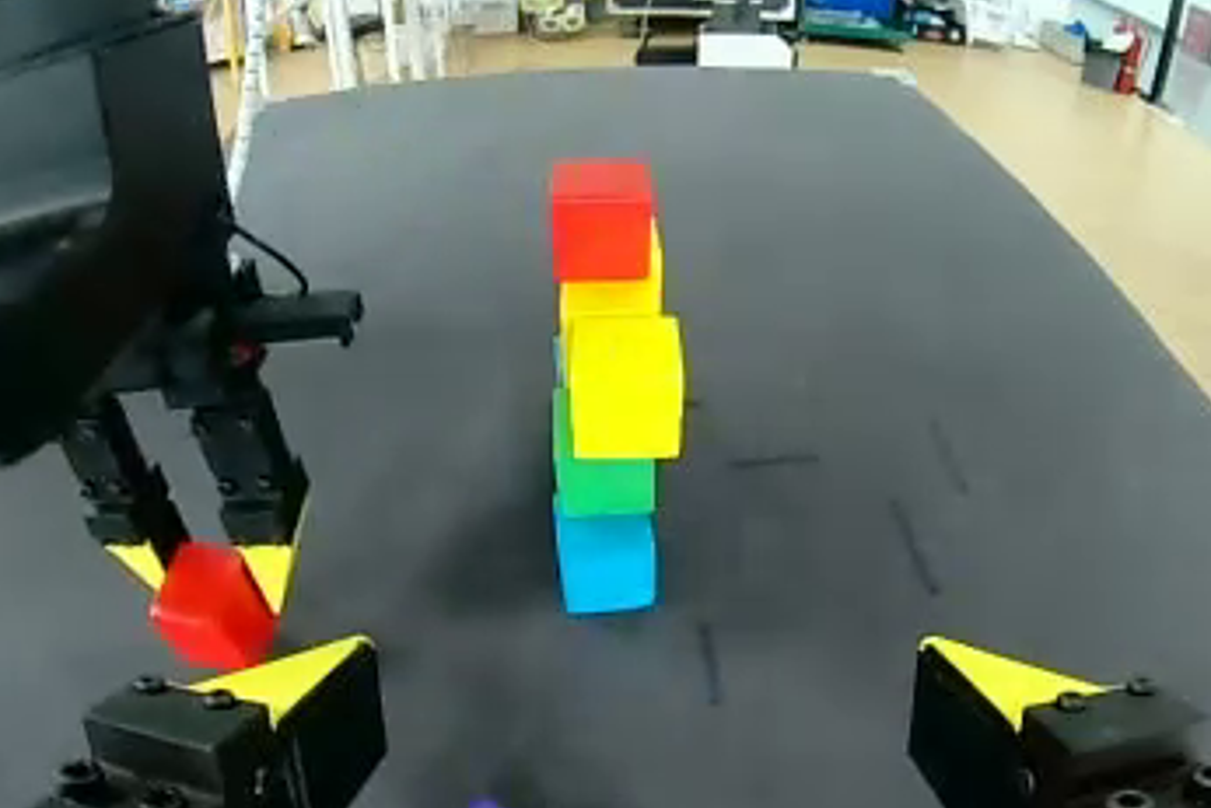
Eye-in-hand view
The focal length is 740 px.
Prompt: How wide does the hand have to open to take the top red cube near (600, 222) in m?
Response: Around 0.031 m.

